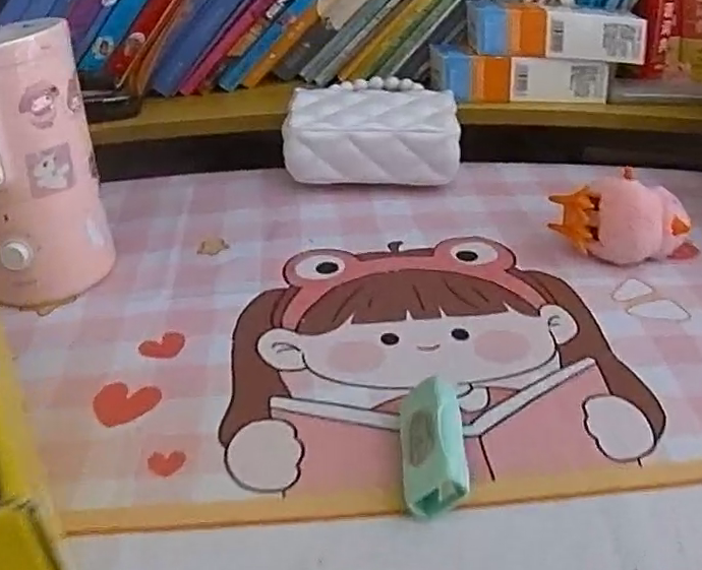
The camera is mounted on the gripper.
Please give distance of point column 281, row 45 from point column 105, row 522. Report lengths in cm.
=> 47.6 centimetres.
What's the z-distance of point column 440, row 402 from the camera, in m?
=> 0.310 metres.
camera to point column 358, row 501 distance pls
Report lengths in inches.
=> 11.6 inches.
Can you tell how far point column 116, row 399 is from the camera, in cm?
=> 35.7 centimetres.
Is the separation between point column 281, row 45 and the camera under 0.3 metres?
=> No.
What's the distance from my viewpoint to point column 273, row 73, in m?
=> 0.689 metres.
